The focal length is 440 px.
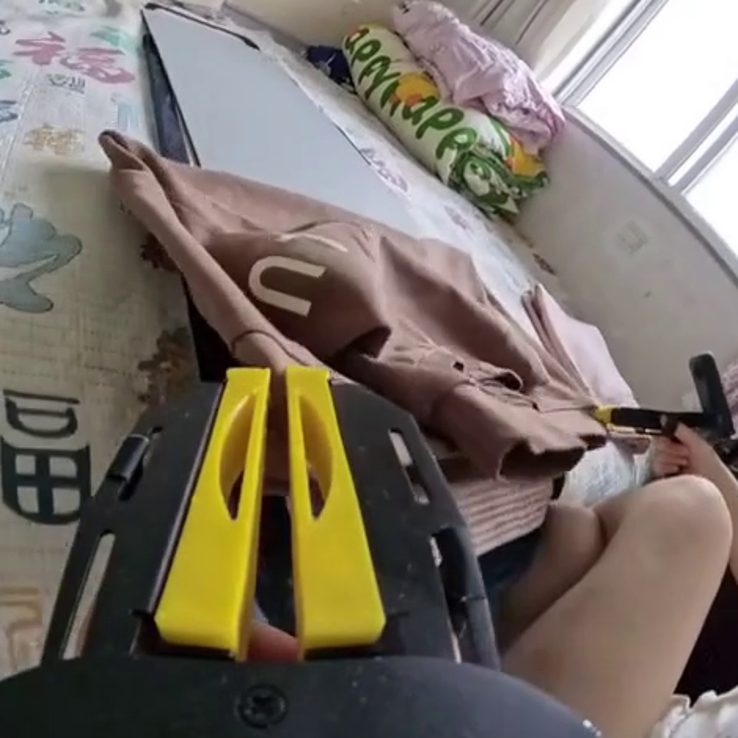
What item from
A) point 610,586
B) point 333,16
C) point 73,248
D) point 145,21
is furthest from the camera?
point 333,16

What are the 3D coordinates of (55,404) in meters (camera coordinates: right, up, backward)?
(-0.225, -0.027, -0.266)

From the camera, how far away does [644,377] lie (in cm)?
178.6

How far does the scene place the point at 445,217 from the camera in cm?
133.9

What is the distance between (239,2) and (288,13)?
31.9 cm

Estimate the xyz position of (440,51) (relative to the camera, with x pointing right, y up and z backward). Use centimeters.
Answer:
(41.1, 149.9, -180.4)

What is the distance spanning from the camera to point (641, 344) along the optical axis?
181.4cm

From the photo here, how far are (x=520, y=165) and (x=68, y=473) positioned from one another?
2.254 m

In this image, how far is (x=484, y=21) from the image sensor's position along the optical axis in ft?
7.492

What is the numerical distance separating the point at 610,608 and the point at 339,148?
3.545ft

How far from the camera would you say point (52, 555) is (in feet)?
0.686

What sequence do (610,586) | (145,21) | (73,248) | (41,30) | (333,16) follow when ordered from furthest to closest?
1. (333,16)
2. (145,21)
3. (41,30)
4. (610,586)
5. (73,248)

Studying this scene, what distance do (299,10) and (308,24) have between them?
11.4 centimetres

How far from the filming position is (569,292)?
82.11 inches

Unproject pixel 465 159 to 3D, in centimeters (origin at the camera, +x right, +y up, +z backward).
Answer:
(45.1, 90.2, -180.9)

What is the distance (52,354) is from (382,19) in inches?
118.92

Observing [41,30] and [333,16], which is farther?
[333,16]

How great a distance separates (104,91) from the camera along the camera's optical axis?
59.4 cm

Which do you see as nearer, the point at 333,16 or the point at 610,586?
the point at 610,586

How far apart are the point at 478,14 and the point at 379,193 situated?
95.27 inches

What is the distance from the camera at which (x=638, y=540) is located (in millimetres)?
508

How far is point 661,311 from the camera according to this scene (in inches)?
69.32

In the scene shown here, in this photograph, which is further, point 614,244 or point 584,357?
point 614,244
